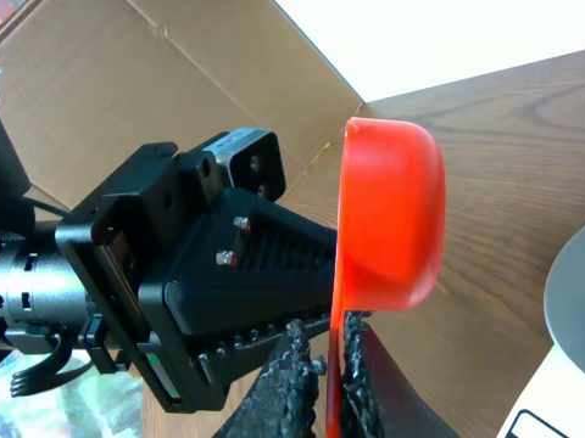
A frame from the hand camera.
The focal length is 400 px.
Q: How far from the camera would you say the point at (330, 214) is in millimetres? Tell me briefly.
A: 687 millimetres from the camera.
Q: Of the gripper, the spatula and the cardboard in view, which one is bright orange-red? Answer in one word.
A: Spatula
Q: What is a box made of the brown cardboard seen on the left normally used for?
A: It is normally used for packing, storing or shipping things.
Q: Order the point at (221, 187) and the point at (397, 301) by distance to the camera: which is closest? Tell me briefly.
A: The nearer one is the point at (397, 301).
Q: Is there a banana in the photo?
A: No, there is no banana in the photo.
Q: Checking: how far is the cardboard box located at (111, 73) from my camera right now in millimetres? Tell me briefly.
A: Estimated at 801 millimetres.
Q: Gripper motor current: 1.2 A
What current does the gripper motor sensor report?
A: The gripper motor current is 1.2 A.
